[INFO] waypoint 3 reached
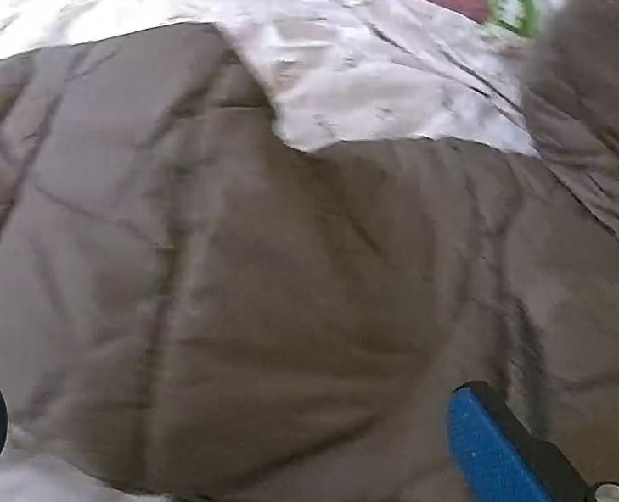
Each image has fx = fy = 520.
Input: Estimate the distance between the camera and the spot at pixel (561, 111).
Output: 28.6 centimeters
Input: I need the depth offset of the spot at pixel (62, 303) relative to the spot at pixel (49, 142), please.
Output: -4.4 centimeters
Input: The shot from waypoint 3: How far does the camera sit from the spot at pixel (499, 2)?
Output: 33.0 centimeters
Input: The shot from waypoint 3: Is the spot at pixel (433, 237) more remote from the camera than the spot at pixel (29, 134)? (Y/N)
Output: Y
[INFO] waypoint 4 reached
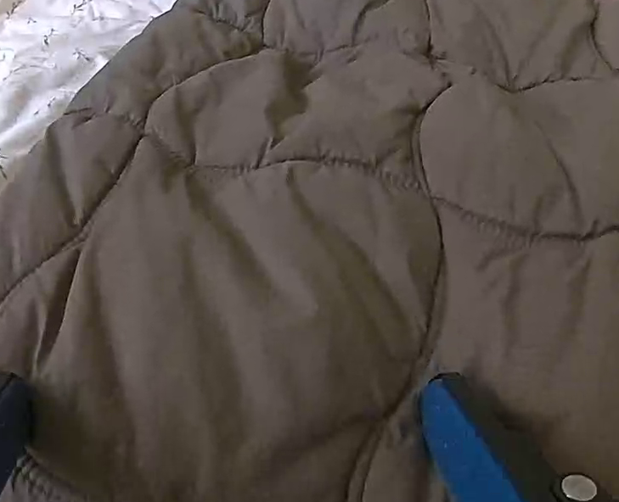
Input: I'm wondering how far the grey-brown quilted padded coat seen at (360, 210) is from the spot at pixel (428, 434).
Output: 6.1 centimeters
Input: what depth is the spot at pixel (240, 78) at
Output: 17.9 centimeters
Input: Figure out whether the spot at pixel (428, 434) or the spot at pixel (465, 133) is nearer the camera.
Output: the spot at pixel (428, 434)
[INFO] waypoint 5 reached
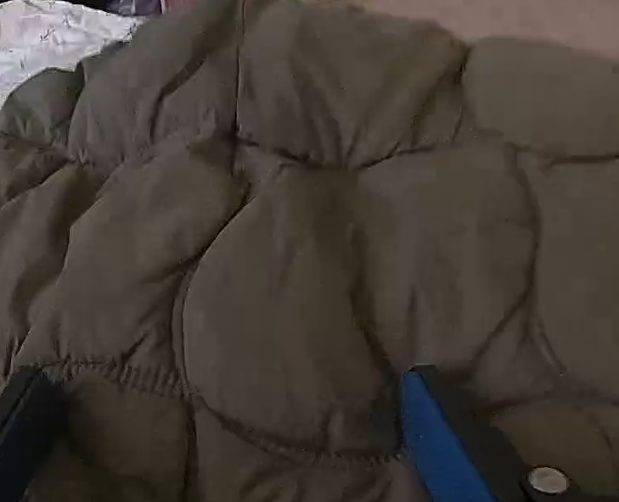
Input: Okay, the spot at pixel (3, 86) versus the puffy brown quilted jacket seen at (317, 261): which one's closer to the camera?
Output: the puffy brown quilted jacket seen at (317, 261)
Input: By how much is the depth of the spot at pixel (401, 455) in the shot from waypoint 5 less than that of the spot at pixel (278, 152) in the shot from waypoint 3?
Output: 7.7 centimeters
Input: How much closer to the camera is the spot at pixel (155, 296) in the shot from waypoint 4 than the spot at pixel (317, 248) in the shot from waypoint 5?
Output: 2.1 centimeters
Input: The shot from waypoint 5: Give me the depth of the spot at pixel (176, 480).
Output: 9.7 centimeters
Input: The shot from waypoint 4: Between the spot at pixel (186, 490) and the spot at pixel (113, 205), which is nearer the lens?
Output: the spot at pixel (186, 490)
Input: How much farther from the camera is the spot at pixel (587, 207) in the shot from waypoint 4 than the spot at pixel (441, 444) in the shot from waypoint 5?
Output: 5.0 centimeters
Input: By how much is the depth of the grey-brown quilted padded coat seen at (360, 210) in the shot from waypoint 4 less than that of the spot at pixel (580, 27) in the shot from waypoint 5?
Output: 37.5 centimeters
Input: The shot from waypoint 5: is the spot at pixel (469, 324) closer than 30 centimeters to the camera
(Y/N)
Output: Y
